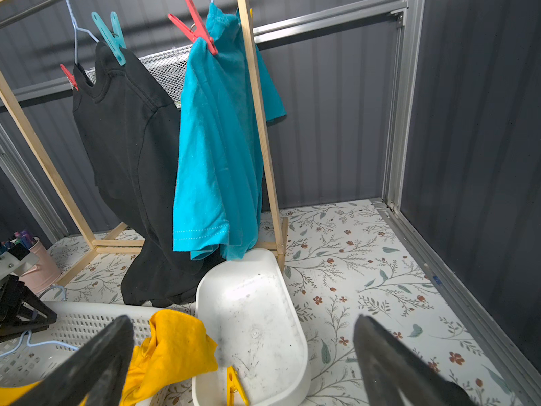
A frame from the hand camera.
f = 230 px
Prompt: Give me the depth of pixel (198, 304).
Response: ~40.5 cm.

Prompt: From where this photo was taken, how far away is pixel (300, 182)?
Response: ~74.1 cm.

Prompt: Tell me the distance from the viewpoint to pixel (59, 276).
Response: ~60.6 cm.

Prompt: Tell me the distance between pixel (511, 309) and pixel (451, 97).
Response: ~34.9 cm.

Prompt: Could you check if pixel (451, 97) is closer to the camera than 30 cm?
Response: No.

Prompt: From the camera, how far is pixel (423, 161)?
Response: ~58.1 cm.

